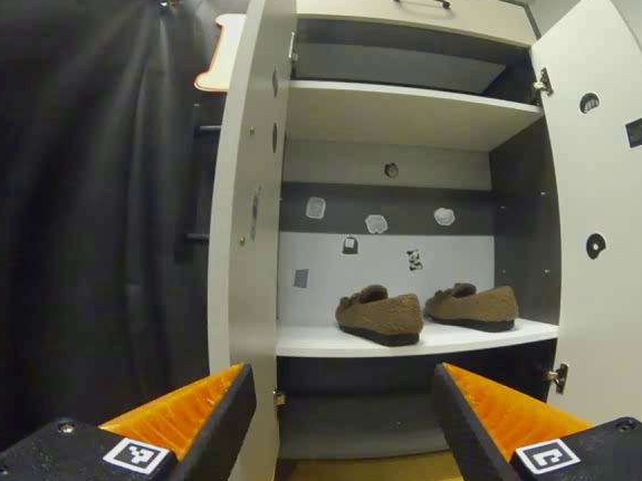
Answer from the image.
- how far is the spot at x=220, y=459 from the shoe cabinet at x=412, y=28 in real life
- 69.7 cm.
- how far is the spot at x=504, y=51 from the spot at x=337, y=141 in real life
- 42.4 cm.
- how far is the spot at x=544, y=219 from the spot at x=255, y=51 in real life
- 55.5 cm.
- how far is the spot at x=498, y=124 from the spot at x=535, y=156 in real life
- 10.4 cm.
